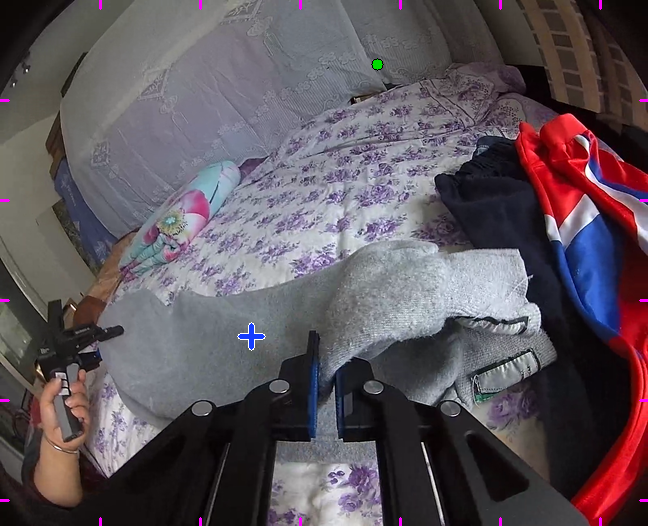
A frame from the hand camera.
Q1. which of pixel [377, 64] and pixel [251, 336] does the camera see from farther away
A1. The farther one is pixel [377, 64].

